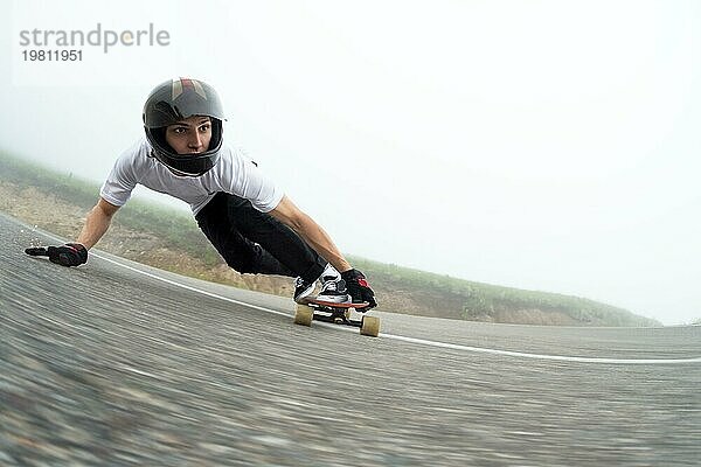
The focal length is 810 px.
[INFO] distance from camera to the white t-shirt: 8.5 ft
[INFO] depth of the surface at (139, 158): 8.2 ft
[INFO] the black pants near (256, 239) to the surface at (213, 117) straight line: 1.7 ft
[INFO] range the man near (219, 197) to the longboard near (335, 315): 1.9 ft
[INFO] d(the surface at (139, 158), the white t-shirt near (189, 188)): 0.6 ft
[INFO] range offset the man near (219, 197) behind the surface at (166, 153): 1.2 ft
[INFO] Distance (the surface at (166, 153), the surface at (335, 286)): 2.3 ft
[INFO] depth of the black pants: 9.0 ft
